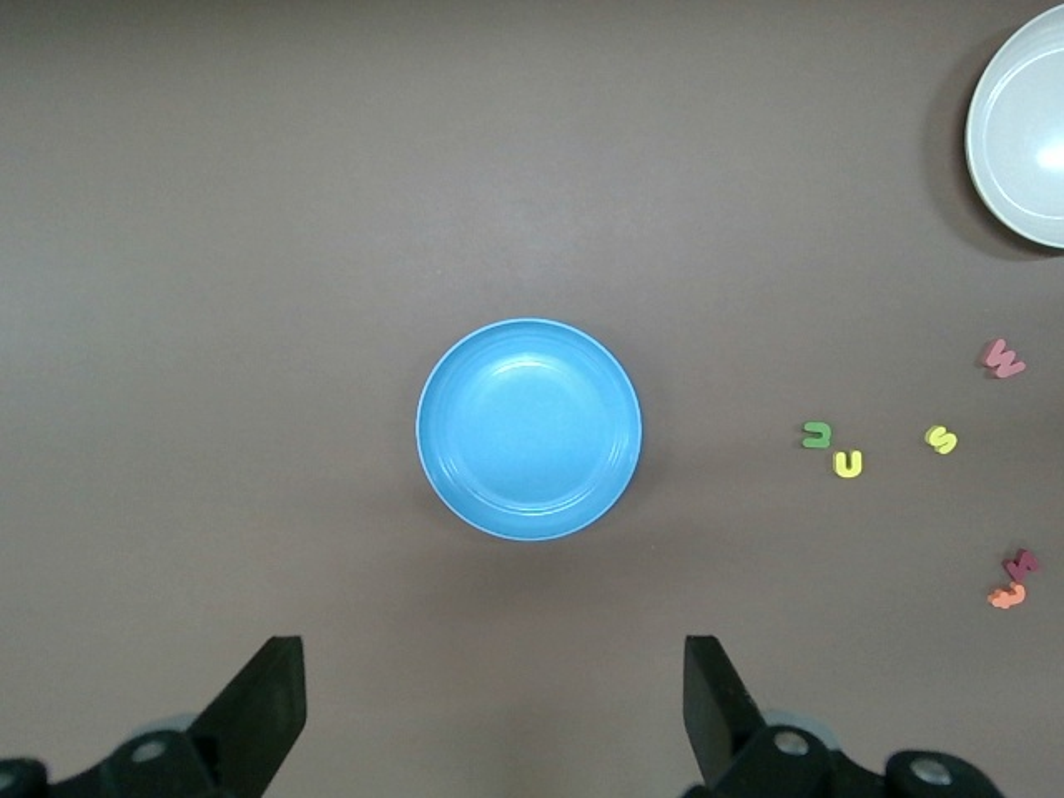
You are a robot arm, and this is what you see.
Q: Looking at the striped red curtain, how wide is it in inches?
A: I can't find the striped red curtain in this picture.
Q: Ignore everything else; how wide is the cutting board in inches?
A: I don't see a cutting board.
